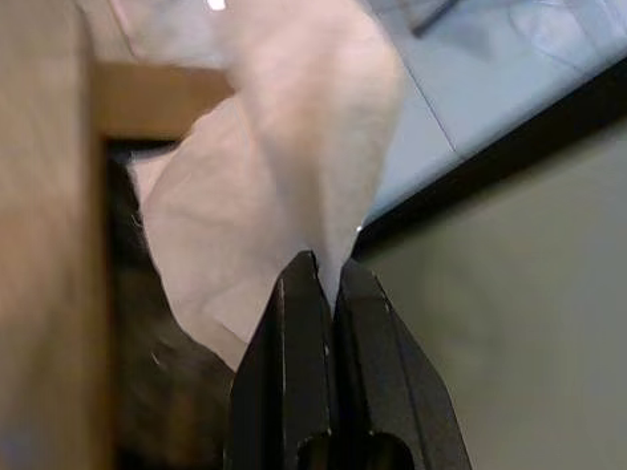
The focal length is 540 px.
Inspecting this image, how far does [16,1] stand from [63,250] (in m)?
0.409

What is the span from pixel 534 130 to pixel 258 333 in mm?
228

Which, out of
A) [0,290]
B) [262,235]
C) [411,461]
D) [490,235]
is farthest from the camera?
[0,290]

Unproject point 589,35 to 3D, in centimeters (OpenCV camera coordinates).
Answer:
(53.6, -39.0, 106.3)

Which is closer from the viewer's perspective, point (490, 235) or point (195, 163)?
point (195, 163)

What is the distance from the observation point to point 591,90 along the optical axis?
9.10 inches

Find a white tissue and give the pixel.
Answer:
(276,179)

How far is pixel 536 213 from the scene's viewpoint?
10.69 inches

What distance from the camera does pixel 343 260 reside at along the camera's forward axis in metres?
0.089

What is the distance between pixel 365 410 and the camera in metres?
0.070

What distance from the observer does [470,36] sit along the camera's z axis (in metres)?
0.989

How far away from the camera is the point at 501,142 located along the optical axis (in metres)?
0.293

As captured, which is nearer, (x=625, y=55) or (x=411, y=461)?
(x=411, y=461)

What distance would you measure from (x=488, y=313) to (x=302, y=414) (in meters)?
0.289

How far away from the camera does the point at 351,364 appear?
0.248 ft

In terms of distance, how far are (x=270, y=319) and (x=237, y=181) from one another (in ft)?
0.185

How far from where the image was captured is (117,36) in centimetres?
82.1

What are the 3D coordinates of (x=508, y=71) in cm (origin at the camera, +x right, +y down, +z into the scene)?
(35.1, -29.8, 98.4)
